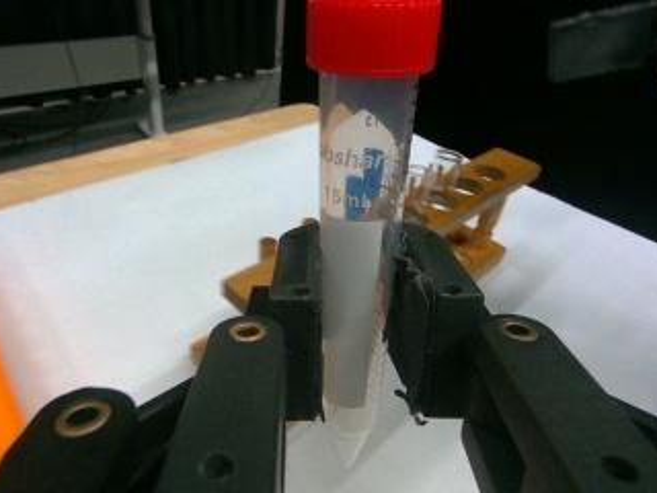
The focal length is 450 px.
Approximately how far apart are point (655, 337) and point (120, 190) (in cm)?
42.7

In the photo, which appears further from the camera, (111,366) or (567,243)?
(567,243)

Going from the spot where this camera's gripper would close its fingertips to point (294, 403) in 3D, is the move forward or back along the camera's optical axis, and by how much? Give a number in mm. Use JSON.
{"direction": "back", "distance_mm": 31}

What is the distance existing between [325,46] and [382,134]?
1.5 cm

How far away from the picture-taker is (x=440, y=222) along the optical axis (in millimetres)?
240

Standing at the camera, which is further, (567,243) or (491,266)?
(567,243)

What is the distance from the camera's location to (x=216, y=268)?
315 mm

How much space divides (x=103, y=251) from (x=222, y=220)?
9.2 cm

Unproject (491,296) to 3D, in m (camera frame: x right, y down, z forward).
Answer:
(0.119, 0.037, 0.329)

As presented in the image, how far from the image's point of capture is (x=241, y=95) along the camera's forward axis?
2271 millimetres

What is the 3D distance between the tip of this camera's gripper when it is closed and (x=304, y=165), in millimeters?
355

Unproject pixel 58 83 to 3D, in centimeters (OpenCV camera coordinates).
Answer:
(-93.3, -56.5, 150.2)

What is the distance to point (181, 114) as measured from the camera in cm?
200.0

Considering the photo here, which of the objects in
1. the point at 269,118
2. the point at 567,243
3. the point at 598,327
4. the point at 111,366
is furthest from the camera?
the point at 269,118

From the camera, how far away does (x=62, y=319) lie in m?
0.262

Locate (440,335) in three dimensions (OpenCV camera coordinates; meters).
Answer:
(0.019, 0.015, 0.076)

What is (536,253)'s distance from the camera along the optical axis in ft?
1.242

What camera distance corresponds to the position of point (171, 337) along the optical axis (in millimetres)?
262

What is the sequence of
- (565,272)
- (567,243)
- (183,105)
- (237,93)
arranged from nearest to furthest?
(565,272)
(567,243)
(183,105)
(237,93)

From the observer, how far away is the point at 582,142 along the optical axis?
2.857 ft

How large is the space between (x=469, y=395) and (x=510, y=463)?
1.4 centimetres

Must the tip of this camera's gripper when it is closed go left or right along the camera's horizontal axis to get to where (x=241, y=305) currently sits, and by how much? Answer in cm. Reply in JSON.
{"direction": "left", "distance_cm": 4.1}

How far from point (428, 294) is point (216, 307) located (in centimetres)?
22.9

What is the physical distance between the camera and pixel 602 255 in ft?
1.274

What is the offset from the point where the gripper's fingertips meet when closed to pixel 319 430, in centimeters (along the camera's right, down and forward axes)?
(-1.1, 8.6, 11.4)

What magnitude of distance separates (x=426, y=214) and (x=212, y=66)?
2.327m
